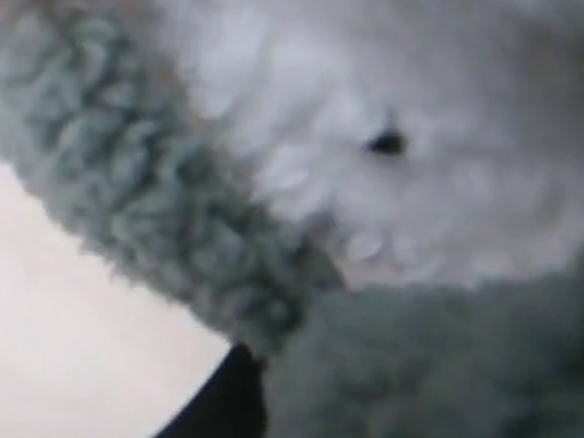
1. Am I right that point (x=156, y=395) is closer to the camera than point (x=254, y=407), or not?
No
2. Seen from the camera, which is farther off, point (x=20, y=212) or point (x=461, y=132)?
Point (x=20, y=212)
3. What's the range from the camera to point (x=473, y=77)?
14.4 cm
